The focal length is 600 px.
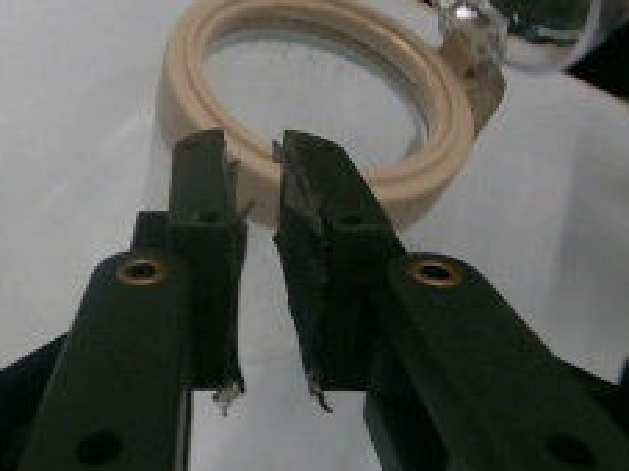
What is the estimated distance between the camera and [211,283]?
3.19 inches

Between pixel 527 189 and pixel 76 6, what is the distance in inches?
9.28

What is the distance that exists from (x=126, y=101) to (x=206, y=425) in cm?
14.4

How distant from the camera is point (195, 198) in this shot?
0.287 feet

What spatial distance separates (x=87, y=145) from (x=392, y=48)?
130 millimetres

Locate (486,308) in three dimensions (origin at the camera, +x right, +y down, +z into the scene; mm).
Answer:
(19, 8, 72)

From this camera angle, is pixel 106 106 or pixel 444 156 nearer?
pixel 444 156

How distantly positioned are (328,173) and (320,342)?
3.0 cm

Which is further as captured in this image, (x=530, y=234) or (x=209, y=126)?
(x=530, y=234)

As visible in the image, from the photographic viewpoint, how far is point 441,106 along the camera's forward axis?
160 mm

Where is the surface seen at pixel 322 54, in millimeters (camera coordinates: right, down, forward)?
(2, -52, 171)

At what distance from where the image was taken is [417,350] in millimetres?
68

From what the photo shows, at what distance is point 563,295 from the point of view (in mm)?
269

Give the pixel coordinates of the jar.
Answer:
(320, 106)

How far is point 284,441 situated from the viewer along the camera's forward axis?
0.192 meters

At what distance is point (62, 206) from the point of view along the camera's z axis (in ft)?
0.697

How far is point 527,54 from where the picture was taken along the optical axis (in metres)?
0.167

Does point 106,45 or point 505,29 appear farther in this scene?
point 106,45
